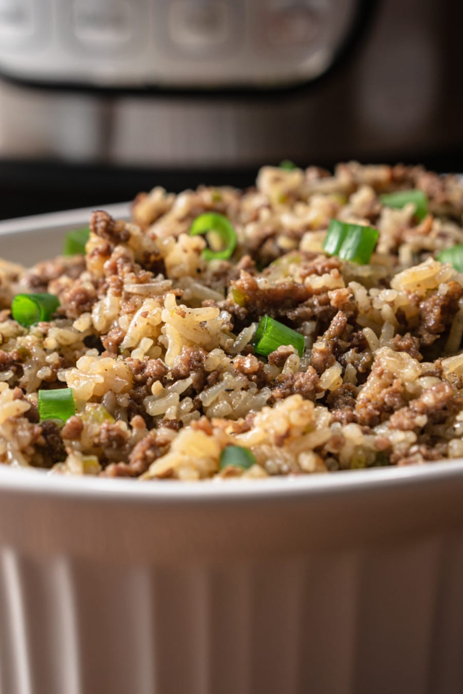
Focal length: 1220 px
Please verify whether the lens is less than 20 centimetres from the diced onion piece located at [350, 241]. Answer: No.
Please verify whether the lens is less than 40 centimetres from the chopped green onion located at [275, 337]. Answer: Yes.
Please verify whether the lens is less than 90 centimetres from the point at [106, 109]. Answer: Yes.
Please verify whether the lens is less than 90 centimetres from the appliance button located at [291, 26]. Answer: Yes.
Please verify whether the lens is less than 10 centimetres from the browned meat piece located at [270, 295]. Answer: No.
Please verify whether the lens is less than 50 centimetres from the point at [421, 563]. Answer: Yes.
